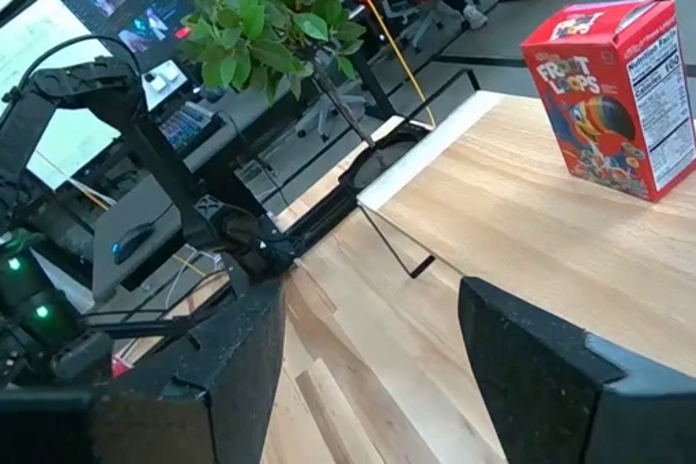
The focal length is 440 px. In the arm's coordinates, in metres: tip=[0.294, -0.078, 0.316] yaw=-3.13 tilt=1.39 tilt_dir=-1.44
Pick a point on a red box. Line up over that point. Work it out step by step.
Red box: pixel (601, 51)
Spot straight below the gripper: below the image
Gap right in the image ≈ 0.126 m
Gap up in the image ≈ 0.174 m
Image right, in the arm's axes = (cos(yaw), sin(yaw)) = (cos(-3.13), sin(-3.13)) = (-1.000, -0.012)
Image up, in the arm's axes = (-sin(yaw), cos(yaw)) = (0.012, -1.000)
Move = gap right × image right + gap up × image up = 0.126 × (-1.000, -0.012) + 0.174 × (0.012, -1.000) = (-0.124, -0.176) m
Target = tip + move = (0.294, -0.078) + (-0.124, -0.176) = (0.170, -0.254) m
Length of the move = √((-0.124)² + (-0.176)²) = 0.215 m
Lined up to begin with (within 0.02 m)? 0.215 ≥ 0.02, so no
